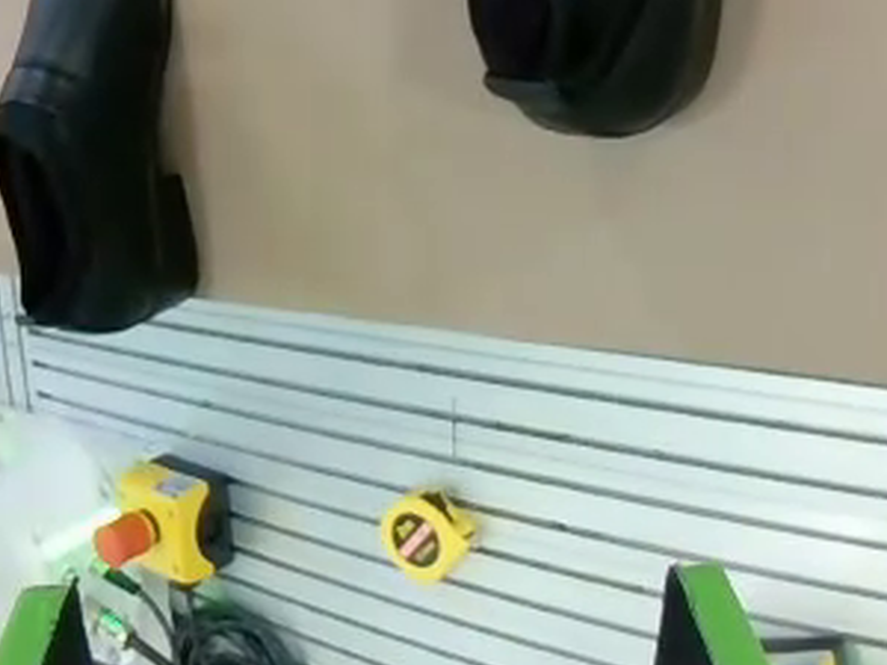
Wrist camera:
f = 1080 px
width of the yellow tape measure at x=427, y=530, in inches? Number only.
2.2
